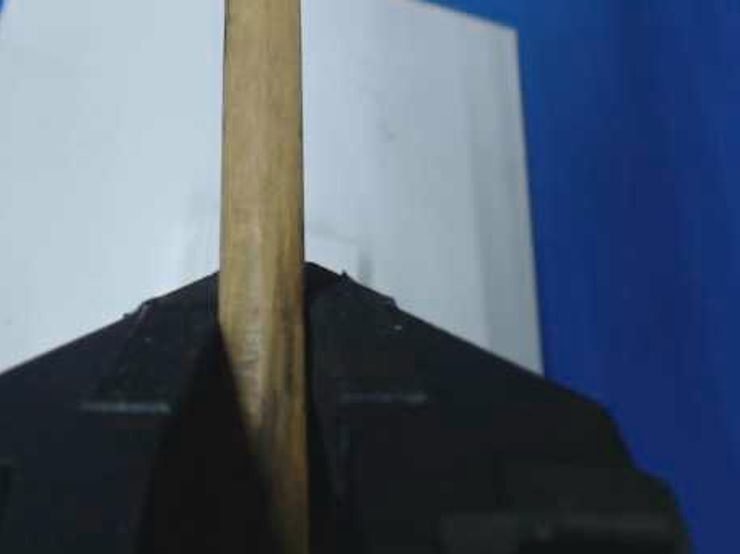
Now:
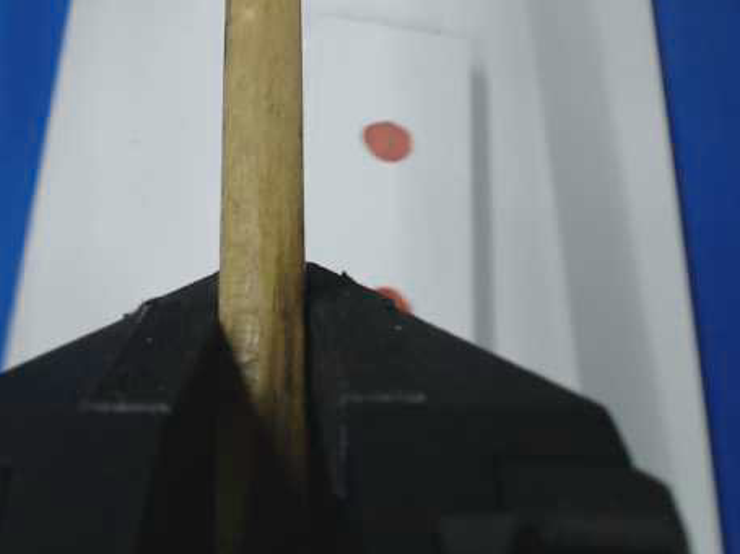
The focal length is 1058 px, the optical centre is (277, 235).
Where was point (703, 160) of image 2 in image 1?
[580, 383]
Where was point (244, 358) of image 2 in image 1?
moved
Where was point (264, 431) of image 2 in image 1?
moved
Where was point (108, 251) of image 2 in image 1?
out of view
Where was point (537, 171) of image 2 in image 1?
hidden
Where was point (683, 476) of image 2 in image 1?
out of view
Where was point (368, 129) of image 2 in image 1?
hidden
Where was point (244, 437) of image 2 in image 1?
moved
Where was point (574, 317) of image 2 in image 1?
hidden
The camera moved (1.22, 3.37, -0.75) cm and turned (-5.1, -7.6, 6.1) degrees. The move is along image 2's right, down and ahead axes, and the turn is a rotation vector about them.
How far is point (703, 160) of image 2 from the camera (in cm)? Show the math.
Same point in image 1: (580, 383)
Lens distortion: small
With the camera's turn undone = (580, 383) rotated by (5.1, 7.6, -6.1) degrees = (746, 251)
Shift in y = 251 - 160 = 91 px
Pixels from centre = 251 - 235 = 16 px
Depth = (focal length × move down - pixels from centre × move ahead) / shift = (1058 × 3.37 - 16 × (-0.75)) / 91 = (3565.46 - (-12)) / 91 = 3577.46 / 91 = 39.3 cm
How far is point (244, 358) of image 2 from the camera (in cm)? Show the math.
Same point in image 1: it moved, so can't triangulate
Depth by eye ≈ 12.4 cm
